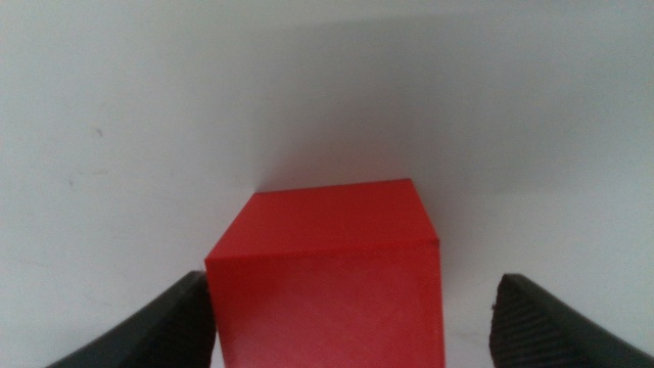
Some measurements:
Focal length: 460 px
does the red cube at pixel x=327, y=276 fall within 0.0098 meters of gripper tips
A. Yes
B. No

B

